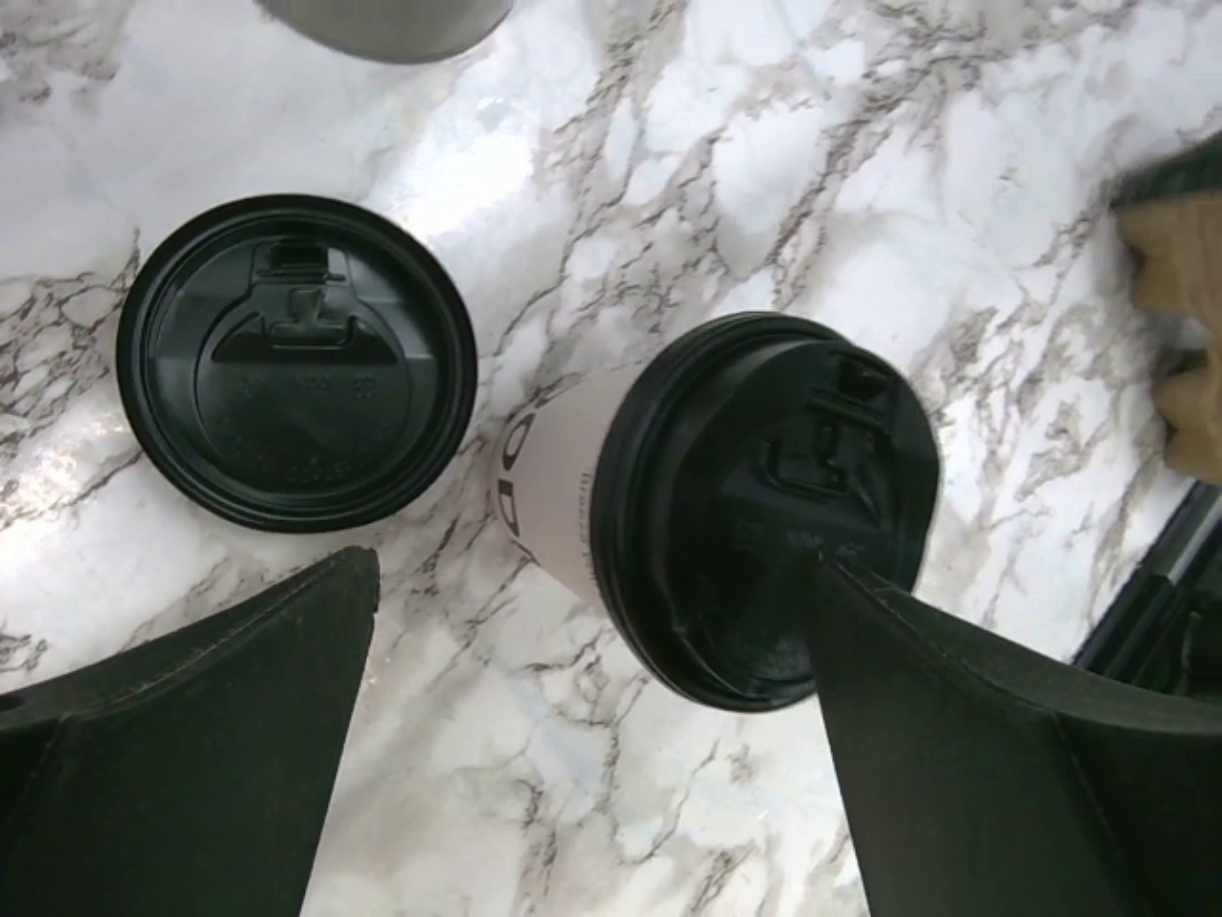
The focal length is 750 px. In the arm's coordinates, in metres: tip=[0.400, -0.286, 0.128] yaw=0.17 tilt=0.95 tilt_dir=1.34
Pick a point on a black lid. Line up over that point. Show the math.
Black lid: at (298, 342)
Spot straight below the gripper: (584, 561)
Gap right in the picture ≈ -0.042 m
Gap up in the picture ≈ 0.052 m
Picture right, in the arm's axes = (cos(yaw), sin(yaw)) = (cos(0.17), sin(0.17)) = (0.986, 0.169)
Picture up, in the arm's axes = (-sin(yaw), cos(yaw)) = (-0.169, 0.986)
Move = gap right × picture right + gap up × picture up = -0.042 × (0.986, 0.169) + 0.052 × (-0.169, 0.986) = (-0.050, 0.044) m
Target = tip + move = (0.400, -0.286) + (-0.050, 0.044) = (0.350, -0.242) m
Distance to move = √((-0.050)² + 0.044²) = 0.067 m
Lined up to begin with (within 0.02 m)? 0.067 ≥ 0.02, so no
